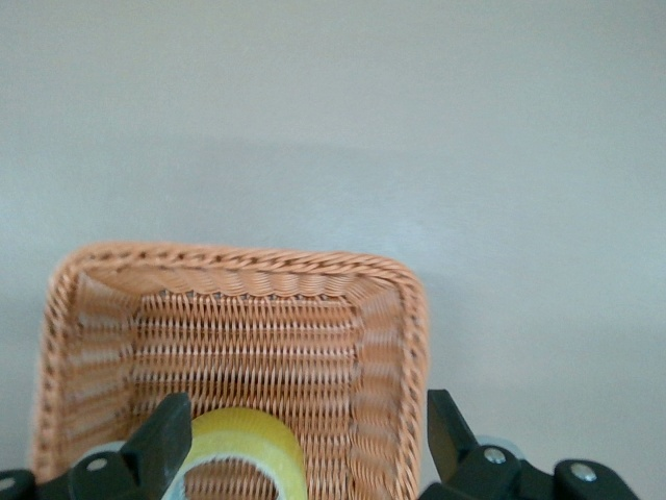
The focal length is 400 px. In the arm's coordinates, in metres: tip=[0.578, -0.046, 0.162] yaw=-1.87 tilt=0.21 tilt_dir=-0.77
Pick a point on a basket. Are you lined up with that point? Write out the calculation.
Basket: at (310, 339)
Going straight down, the gripper lands at: (301, 341)
Gap right in the image ≈ 0.007 m
Gap up in the image ≈ 0.001 m
Image right, in the arm's axes = (cos(yaw), sin(yaw)) = (cos(-1.87), sin(-1.87)) = (-0.295, -0.956)
Image up, in the arm's axes = (-sin(yaw), cos(yaw)) = (0.956, -0.295)
Move = gap right * image right + gap up * image up = 0.007 * (-0.295, -0.956) + 0.001 * (0.956, -0.295) = (-0.001, -0.007) m
Target = tip + move = (0.578, -0.046) + (-0.001, -0.007) = (0.577, -0.053) m
Distance to move = sqrt((-0.001)^2 + (-0.007)^2) = 0.007 m
Lined up (within 0.02 m)? 0.007 < 0.02, so yes
